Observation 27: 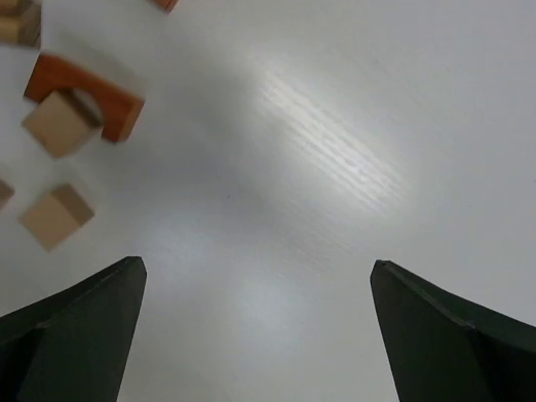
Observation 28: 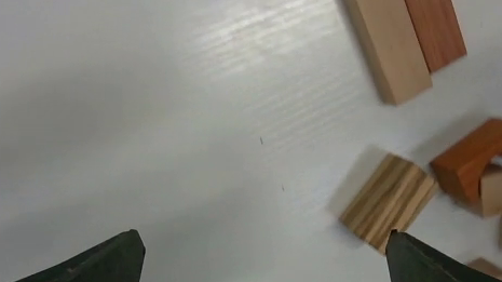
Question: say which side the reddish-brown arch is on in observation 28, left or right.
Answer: Right

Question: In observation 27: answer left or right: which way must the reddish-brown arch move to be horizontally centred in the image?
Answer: Right

